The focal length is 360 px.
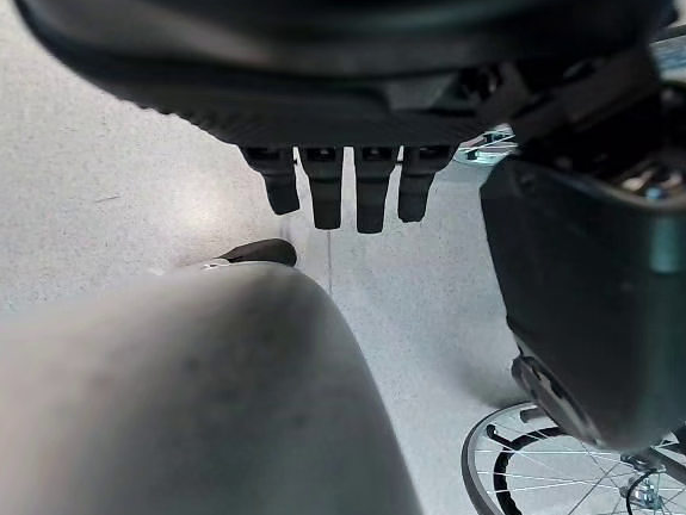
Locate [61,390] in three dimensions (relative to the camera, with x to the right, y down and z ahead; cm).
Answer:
(-8.2, 3.9, 10.7)

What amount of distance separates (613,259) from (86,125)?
0.67m

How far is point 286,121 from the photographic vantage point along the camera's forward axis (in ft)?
0.22

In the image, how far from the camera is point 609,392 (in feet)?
0.23

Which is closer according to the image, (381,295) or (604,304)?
(604,304)

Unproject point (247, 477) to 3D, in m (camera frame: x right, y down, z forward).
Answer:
(-0.029, 0.066, 0.107)

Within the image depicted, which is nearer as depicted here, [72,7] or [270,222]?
[72,7]

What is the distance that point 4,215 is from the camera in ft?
1.73

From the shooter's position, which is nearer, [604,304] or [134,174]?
[604,304]

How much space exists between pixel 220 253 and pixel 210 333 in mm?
446

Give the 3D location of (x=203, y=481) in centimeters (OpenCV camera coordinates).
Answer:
(-3.8, 6.1, 9.8)

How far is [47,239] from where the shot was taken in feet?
1.77

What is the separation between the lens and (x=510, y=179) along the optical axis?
0.230 ft

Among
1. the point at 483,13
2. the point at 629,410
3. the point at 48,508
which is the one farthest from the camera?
the point at 48,508

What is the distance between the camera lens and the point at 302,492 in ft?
0.38

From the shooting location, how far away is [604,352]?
69mm

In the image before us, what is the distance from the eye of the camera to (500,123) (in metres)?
0.07

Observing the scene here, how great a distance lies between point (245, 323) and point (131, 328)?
1.69 inches

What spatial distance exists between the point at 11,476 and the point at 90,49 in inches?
5.51

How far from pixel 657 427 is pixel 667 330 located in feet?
0.08

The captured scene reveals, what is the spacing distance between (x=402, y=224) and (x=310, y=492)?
52.2 centimetres

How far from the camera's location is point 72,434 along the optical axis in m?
0.10

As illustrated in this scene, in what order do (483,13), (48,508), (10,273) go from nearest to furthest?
(483,13)
(48,508)
(10,273)
